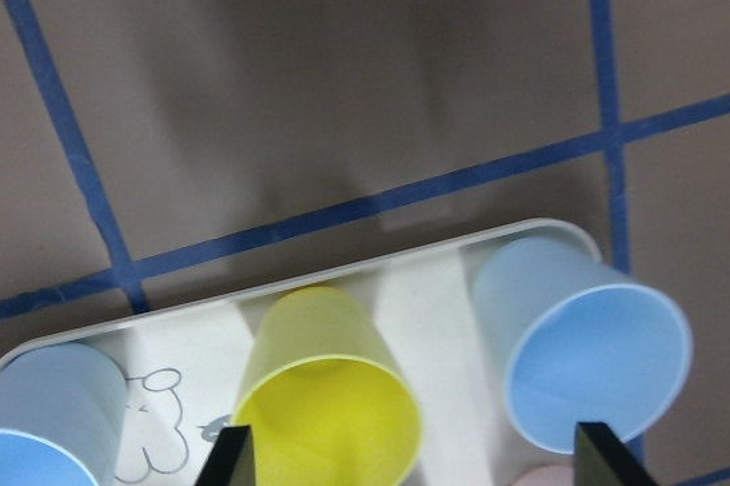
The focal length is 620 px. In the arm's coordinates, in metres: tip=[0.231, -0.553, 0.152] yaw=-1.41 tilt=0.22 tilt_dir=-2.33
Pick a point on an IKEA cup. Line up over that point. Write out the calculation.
IKEA cup: pixel (328, 434)
Where the gripper would land: (348, 254)
Gap right in the image ≈ -0.016 m
Gap up in the image ≈ -0.068 m
Image right, in the arm's axes = (cos(yaw), sin(yaw)) = (cos(-1.41), sin(-1.41)) = (0.160, -0.987)
Image up, in the arm's axes = (-sin(yaw), cos(yaw)) = (0.987, 0.160)
Move = gap right × image right + gap up × image up = -0.016 × (0.160, -0.987) + (-0.068) × (0.987, 0.160) = (-0.070, 0.005) m
Target = tip + move = (0.231, -0.553) + (-0.070, 0.005) = (0.161, -0.548) m
Length of the move = √((-0.070)² + 0.005²) = 0.070 m
Already lined up (within 0.02 m)? 0.070 ≥ 0.02, so no
